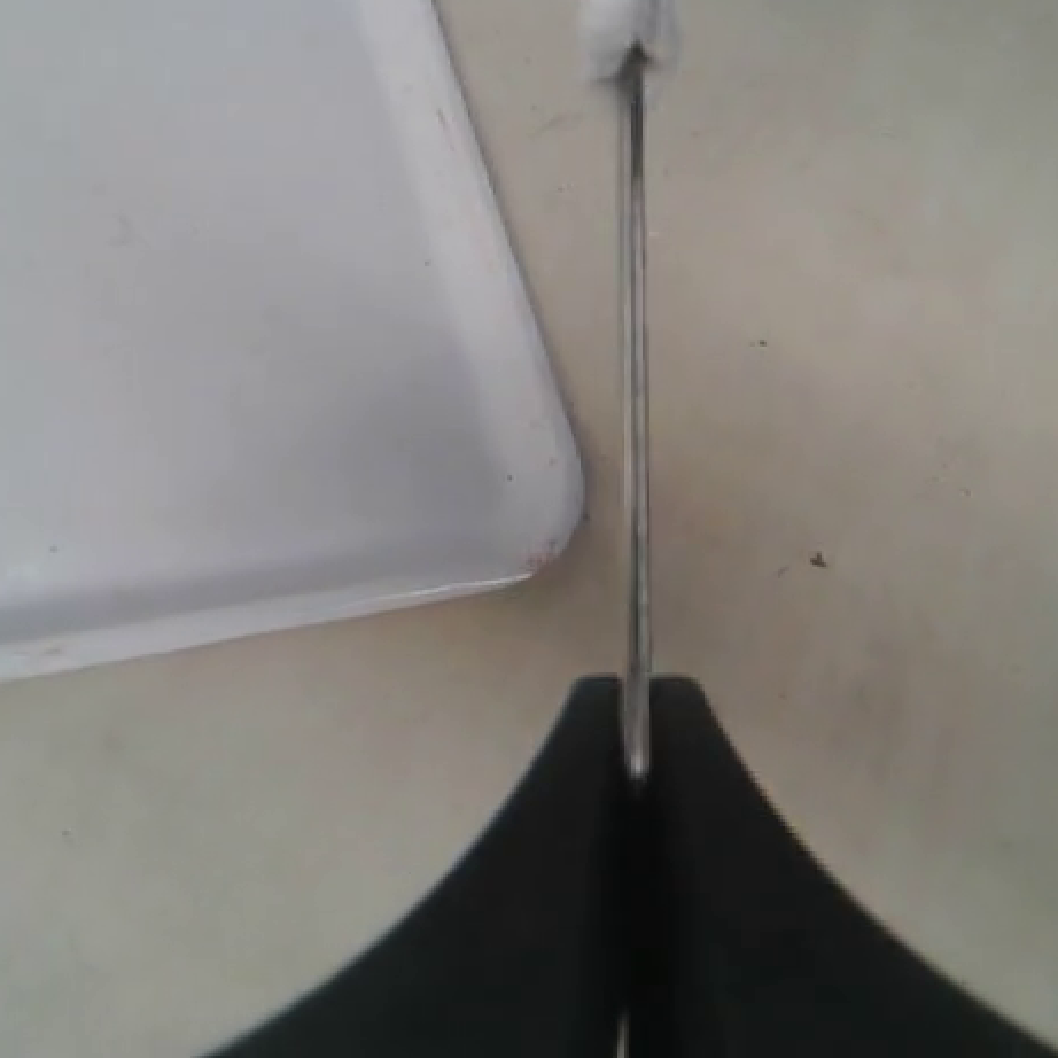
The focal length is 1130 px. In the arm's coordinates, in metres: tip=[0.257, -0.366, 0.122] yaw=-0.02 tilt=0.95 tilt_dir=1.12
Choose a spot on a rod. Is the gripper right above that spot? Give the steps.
Rod: at (634, 416)
Going straight down, the gripper lands at: (299, 887)
Error right in the image ~ 0.075 m
Error up in the image ~ 0.125 m
Image right, in the arm's axes = (cos(yaw), sin(yaw)) = (cos(-0.02), sin(-0.02)) = (1.000, -0.020)
Image up, in the arm's axes = (-sin(yaw), cos(yaw)) = (0.020, 1.000)
Move = error right * image right + error up * image up = 0.075 * (1.000, -0.020) + 0.125 * (0.020, 1.000) = (0.077, 0.123) m
Goal = tip + move = (0.257, -0.366) + (0.077, 0.123) = (0.334, -0.243) m
Distance to move = sqrt(0.077**2 + 0.123**2) = 0.145 m
Lined up (within 0.02 m)? 0.145 >= 0.02, so no
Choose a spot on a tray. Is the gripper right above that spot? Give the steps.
Tray: at (519, 393)
Going straight down, the gripper lands at: (299, 887)
Error right in the image ~ 0.039 m
Error up in the image ~ 0.120 m
Image right, in the arm's axes = (cos(yaw), sin(yaw)) = (cos(-0.02), sin(-0.02)) = (1.000, -0.020)
Image up, in the arm's axes = (-sin(yaw), cos(yaw)) = (0.020, 1.000)
Move = error right * image right + error up * image up = 0.039 * (1.000, -0.020) + 0.120 * (0.020, 1.000) = (0.041, 0.119) m
Goal = tip + move = (0.257, -0.366) + (0.041, 0.119) = (0.298, -0.247) m
Distance to move = sqrt(0.041**2 + 0.119**2) = 0.126 m
Lined up (within 0.02 m)? 0.126 >= 0.02, so no
